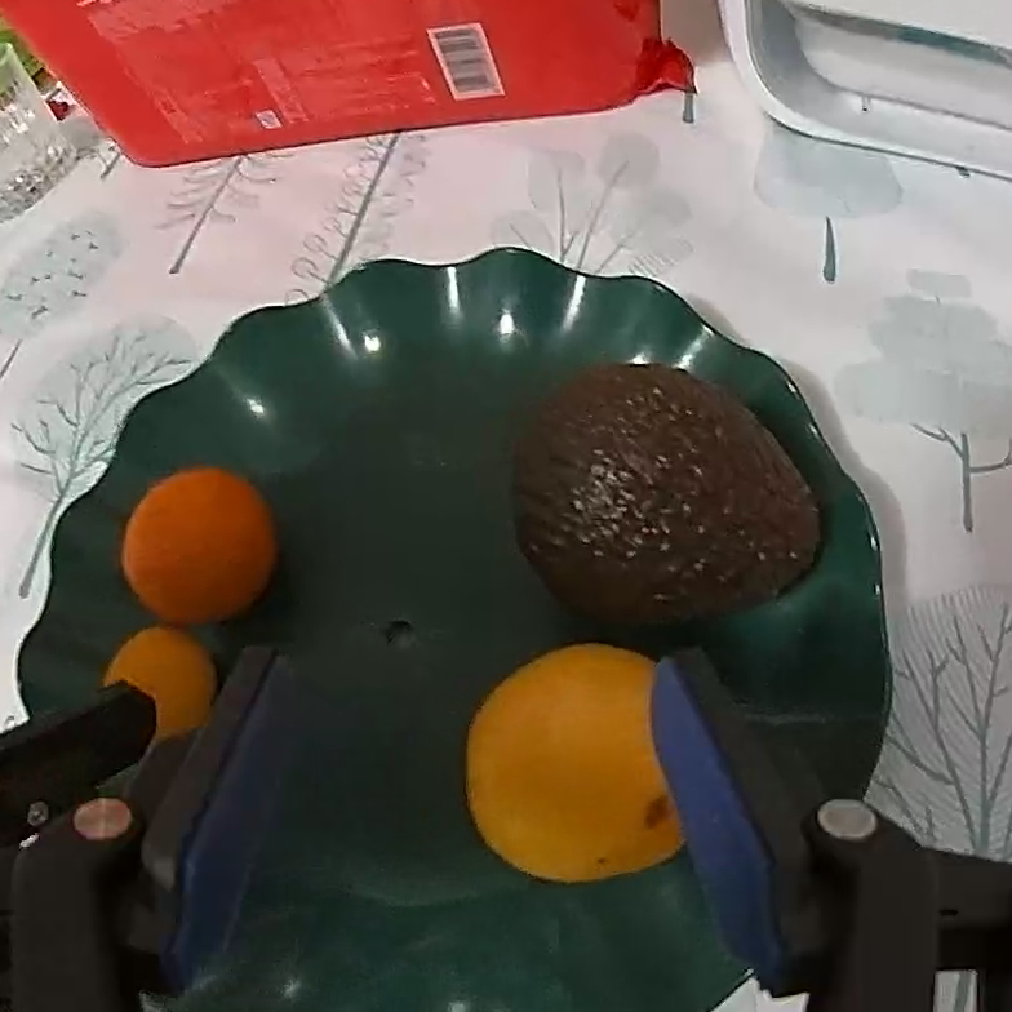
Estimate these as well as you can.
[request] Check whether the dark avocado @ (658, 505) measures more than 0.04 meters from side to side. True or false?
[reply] True
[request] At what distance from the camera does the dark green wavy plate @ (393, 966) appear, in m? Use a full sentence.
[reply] The depth at the dark green wavy plate @ (393, 966) is 0.161 meters.
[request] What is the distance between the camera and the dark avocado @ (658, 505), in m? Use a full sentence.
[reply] The dark avocado @ (658, 505) is at a depth of 0.161 meters.
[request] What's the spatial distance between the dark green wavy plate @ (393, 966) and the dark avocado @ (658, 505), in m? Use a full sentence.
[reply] The dark green wavy plate @ (393, 966) and the dark avocado @ (658, 505) sit about 0.127 meters from each other.
